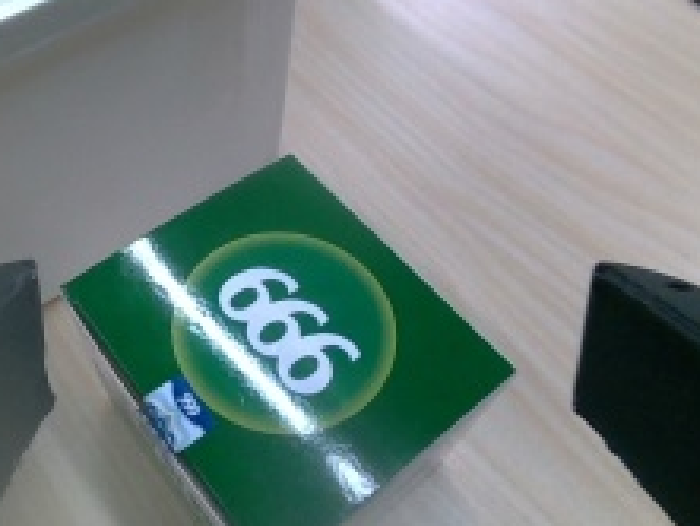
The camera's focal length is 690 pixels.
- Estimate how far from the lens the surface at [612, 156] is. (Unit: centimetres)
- 32.0 cm.
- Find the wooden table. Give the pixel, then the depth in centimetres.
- [559, 172], 31.2 cm
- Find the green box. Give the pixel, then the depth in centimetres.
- [286, 378], 16.0 cm
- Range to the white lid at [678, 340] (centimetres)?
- Not visible.
